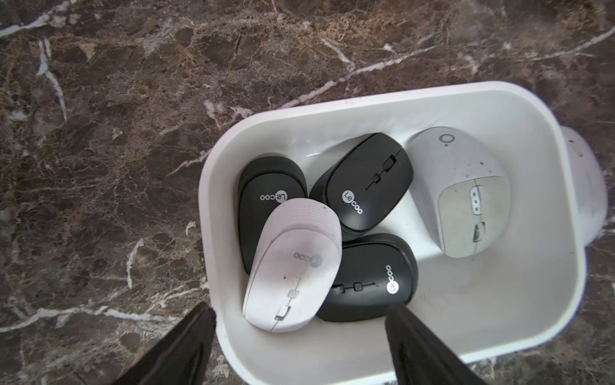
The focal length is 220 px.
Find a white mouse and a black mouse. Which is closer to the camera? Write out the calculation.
White mouse: at (298, 255), depth: about 13.7 cm
Black mouse: at (362, 187), depth: about 16.8 cm
Comparison: 13.7 < 16.8
Answer: white mouse
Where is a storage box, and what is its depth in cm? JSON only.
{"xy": [498, 300], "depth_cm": 17.3}
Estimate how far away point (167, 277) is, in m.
0.188
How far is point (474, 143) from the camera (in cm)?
17.4
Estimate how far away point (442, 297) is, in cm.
19.1
